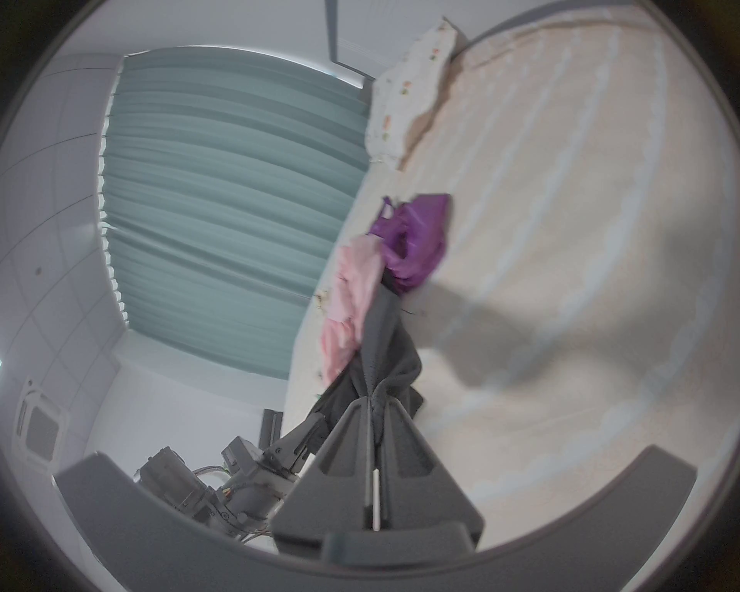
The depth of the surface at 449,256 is 24.0 cm.
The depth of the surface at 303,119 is 102.5 cm.
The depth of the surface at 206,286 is 163.4 cm.
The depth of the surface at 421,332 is 24.9 cm.
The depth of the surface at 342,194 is 138.2 cm.
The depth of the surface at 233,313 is 188.4 cm.
